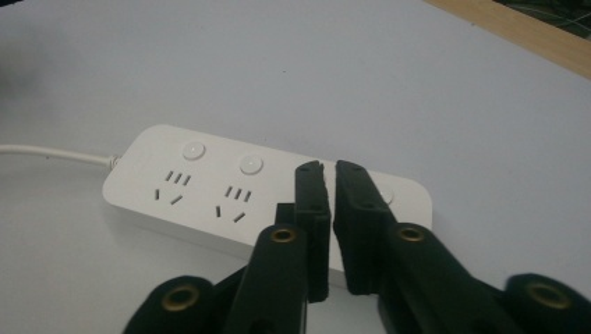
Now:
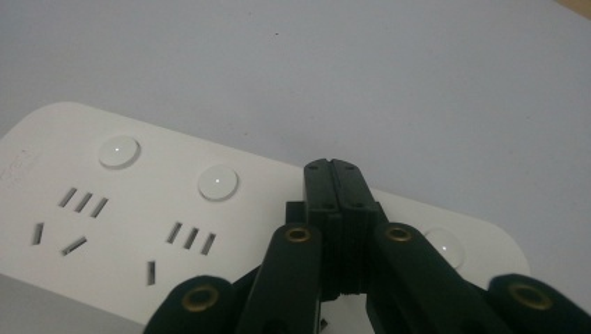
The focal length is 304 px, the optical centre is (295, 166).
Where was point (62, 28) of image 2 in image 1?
[141, 77]
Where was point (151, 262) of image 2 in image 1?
[217, 206]
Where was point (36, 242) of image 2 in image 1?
[157, 198]
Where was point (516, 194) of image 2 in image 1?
[448, 170]
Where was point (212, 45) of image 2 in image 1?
[241, 82]
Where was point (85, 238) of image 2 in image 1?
[181, 196]
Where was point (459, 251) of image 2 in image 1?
[390, 196]
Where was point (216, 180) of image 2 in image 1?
[250, 163]
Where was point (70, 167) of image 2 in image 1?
[168, 160]
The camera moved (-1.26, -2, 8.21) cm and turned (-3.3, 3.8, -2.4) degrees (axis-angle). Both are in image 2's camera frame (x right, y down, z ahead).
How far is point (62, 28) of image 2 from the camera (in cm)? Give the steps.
Match in image 1: (141, 77)
Lens distortion: small
With the camera's turn undone = (141, 77) rotated by (3.3, -3.8, 2.4) degrees = (116, 47)
Parallax in x = 116 − 62 = 54 px
Pixels from centre = 116 − 295 = -179 px
Depth = (focal length × move right − pixels from centre × move ahead) / parallax = (304 × (-1.26) − (-179) × 8.21) / 54 = (-383.04 − (-1469.59)) / 54 = 1086.55 / 54 = 20.1 cm
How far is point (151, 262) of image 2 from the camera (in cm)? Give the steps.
Match in image 1: (217, 206)
Lens distortion: small
With the camera's turn undone = (217, 206) rotated by (3.3, -3.8, 2.4) degrees = (194, 185)
Parallax in y = 185 − 262 = -77 px
Pixels from centre = 185 − 166 = 19 px
Depth = (focal length × move down − pixels from centre × move ahead) / parallax = (304 × (-2) − 19 × 8.21) / (-77) = (-608 − 155.99) / (-77) = -763.99 / (-77) = 9.9 cm
